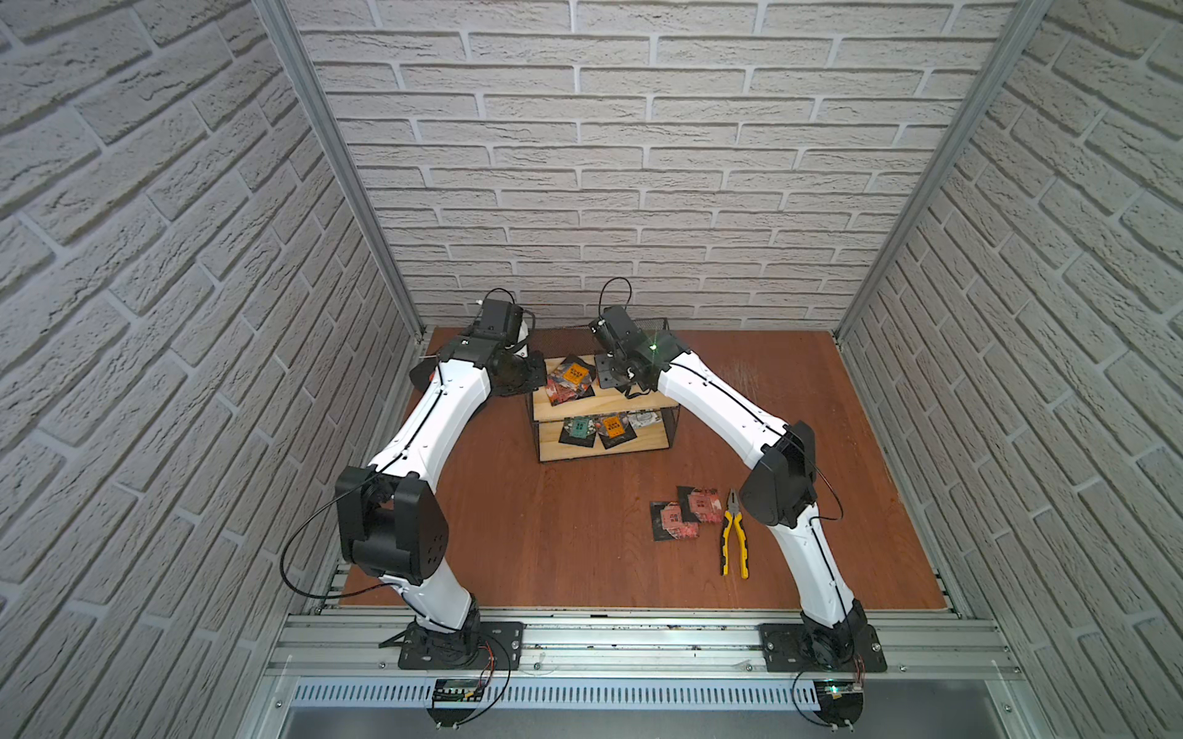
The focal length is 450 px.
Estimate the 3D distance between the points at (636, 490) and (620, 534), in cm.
10.0
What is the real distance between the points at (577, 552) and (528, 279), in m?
0.668
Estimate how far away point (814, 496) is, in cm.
60.8
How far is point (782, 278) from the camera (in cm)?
113.4
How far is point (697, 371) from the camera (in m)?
0.620
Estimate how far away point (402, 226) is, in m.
1.024
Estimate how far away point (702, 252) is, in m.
1.084
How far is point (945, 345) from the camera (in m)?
0.890
